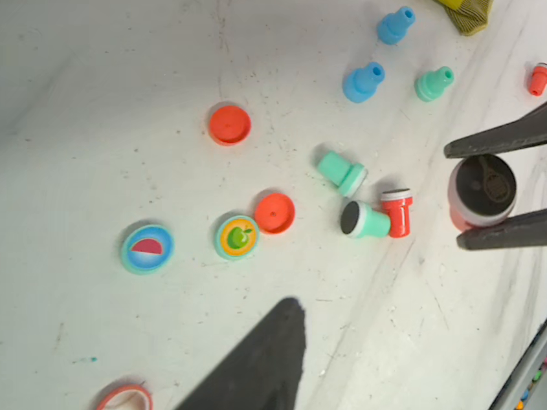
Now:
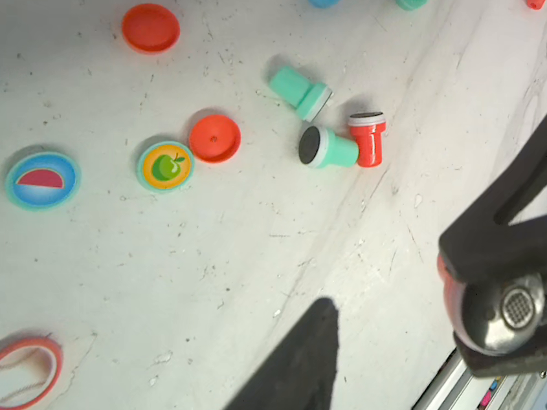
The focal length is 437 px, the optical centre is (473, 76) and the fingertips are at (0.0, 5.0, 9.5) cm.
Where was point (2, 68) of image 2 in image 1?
[124, 160]
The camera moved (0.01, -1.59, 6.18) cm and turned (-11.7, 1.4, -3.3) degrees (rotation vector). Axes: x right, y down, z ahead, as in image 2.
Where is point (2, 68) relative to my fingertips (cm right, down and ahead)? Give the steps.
In image 1: (124, 160)
Lens distortion: small
With the camera's turn undone = (124, 160) rotated by (11.7, -1.4, 3.3) degrees = (109, 50)
Shift in x = 109 − 2 = 107 px
Pixels from centre = 109 − 473 = -364 px
Depth = (focal length × move right − pixels from centre × move ahead) / shift = (437 × 0.01 − (-364) × 6.18) / 107 = (4.37 − (-2249.52)) / 107 = 2253.89 / 107 = 21.1 cm
Right of the camera = (x − centre x) × depth / focal length = (2 − 473) × 21.1 / 437 = -22.7 cm
Down from the camera = (y − centre y) × depth / focal length = (68 − 76) × 21.1 / 437 = -0.4 cm
Offset = (right, down, depth) − fingertips = (-22.7, -0.4, 21.1) − (0.0, 5.0, 9.5) = (-22.7, -5.4, 11.6) cm
Between the fingers? no
